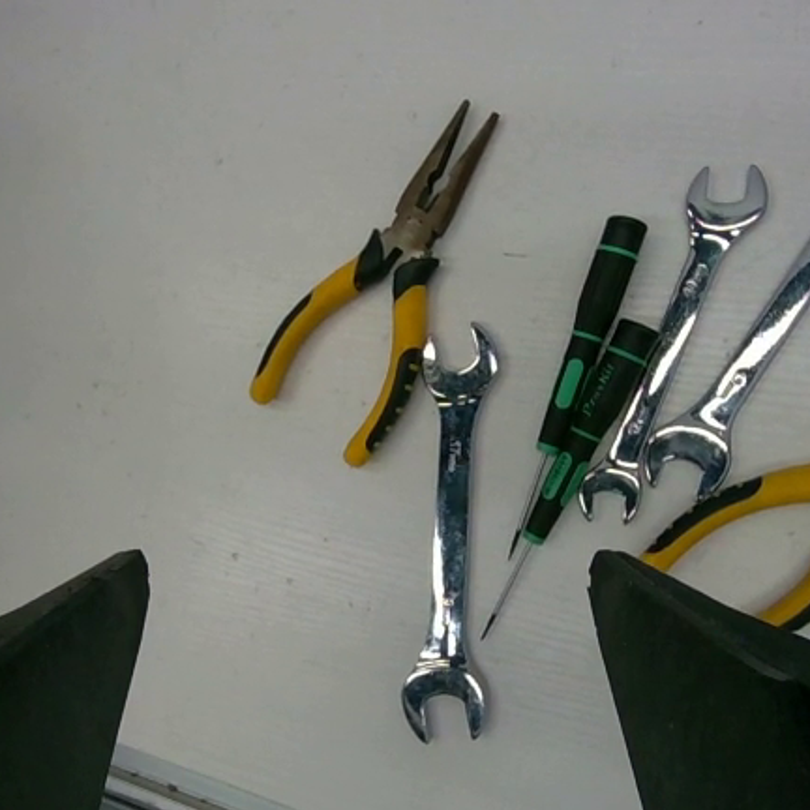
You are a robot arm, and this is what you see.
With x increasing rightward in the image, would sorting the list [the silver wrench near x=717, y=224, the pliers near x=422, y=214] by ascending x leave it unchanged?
no
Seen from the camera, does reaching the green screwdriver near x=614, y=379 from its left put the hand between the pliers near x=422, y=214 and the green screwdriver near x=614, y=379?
yes
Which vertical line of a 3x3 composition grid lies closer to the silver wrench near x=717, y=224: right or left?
right
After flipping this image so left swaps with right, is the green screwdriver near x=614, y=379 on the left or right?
left
